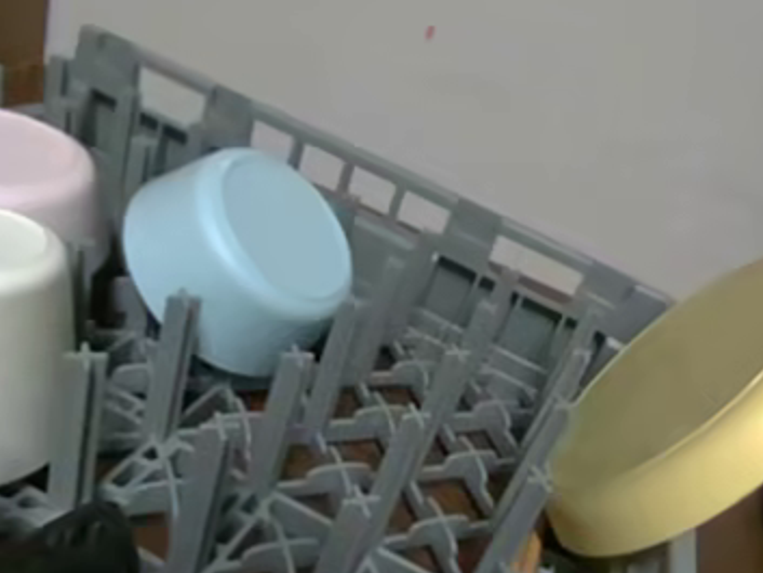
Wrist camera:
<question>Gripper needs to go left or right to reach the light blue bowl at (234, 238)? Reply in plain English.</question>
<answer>Left.</answer>
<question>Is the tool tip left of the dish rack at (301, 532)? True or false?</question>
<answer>false</answer>
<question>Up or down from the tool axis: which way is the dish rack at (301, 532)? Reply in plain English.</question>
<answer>In the end effector's frame, the vertical direction toward the dish rack at (301, 532) is down.</answer>
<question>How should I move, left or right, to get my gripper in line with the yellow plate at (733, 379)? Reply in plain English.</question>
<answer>Hmm, right.</answer>
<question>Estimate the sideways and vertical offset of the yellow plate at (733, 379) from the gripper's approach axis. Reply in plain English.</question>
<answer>The gripper should go 0.103 m right and 0.073 m down.</answer>
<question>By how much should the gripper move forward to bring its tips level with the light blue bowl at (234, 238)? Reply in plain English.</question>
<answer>Roughly 0.225 m ahead of the tips.</answer>
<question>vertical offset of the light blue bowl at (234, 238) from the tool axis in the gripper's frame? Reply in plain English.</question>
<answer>Move 0.044 m down.</answer>
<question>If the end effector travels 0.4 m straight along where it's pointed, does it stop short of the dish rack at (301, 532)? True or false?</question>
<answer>false</answer>
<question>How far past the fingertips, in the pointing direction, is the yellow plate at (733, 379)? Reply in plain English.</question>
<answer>Close to 0.154 m.</answer>
